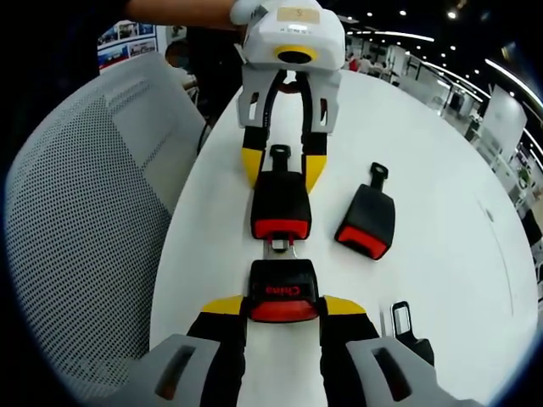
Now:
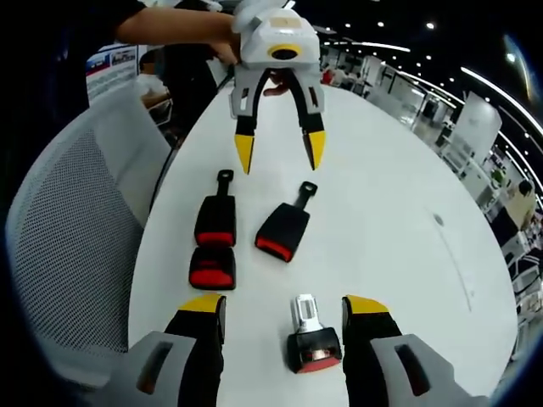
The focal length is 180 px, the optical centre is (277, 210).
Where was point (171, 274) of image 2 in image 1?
[215, 280]
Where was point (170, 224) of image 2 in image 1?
[211, 209]
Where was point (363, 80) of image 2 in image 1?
[390, 70]
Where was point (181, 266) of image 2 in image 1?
[229, 269]
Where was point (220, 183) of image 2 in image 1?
[274, 159]
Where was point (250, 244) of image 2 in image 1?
[326, 237]
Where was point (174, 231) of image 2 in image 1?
[217, 219]
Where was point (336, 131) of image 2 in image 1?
[384, 114]
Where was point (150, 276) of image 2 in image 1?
[182, 283]
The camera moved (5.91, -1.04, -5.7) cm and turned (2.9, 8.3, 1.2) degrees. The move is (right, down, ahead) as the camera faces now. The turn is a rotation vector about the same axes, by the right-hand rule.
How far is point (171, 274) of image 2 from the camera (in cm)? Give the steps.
Match in image 1: (215, 280)
Lens distortion: too large to triangulate
Depth by eye ≈ 18.4 cm
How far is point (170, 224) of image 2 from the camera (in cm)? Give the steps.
Match in image 1: (211, 209)
Lens distortion: too large to triangulate
Depth by eye ≈ 23.0 cm
